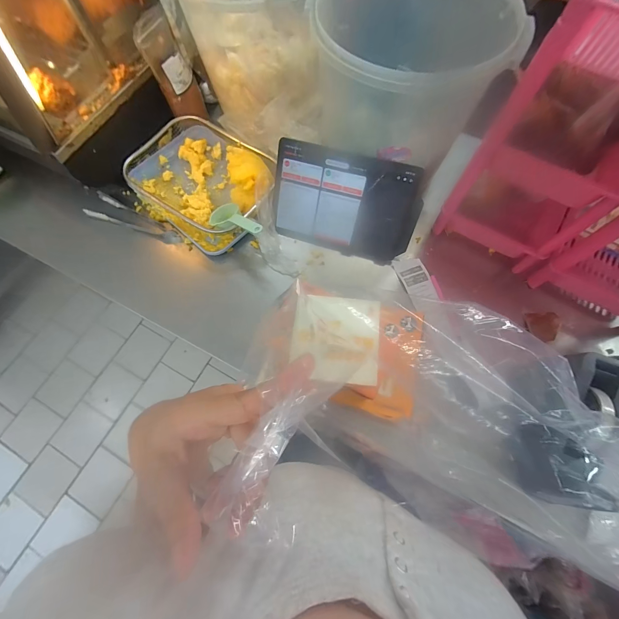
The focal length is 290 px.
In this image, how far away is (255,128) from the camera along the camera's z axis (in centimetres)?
56.4

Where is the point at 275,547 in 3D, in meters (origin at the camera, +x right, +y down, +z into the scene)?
(-0.021, 0.147, 0.180)

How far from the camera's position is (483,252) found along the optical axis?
0.562 meters

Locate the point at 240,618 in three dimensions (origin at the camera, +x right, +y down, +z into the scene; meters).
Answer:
(-0.034, 0.154, 0.145)

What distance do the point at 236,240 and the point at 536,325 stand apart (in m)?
0.558

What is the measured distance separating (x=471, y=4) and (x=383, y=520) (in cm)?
70.8

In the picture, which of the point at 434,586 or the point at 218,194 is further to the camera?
the point at 218,194

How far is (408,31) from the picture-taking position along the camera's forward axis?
543mm

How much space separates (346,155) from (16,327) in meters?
1.698

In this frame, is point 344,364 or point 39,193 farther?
point 39,193

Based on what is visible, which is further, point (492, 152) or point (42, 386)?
point (42, 386)

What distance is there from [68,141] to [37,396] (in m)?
1.257

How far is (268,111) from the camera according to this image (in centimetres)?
56.3

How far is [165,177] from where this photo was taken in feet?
2.016

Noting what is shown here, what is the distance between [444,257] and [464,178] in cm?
15.5

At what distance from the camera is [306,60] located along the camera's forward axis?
0.538 meters

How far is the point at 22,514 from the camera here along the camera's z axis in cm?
111.7

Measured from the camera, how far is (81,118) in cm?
51.3

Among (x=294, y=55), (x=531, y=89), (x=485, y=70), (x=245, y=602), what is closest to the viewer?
(x=245, y=602)

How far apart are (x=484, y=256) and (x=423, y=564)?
0.527 metres

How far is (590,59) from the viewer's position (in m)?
0.292

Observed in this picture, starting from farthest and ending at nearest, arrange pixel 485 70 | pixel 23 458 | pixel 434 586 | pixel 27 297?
pixel 27 297
pixel 23 458
pixel 485 70
pixel 434 586

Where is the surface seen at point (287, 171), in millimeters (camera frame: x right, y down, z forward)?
(-39, -249, 526)
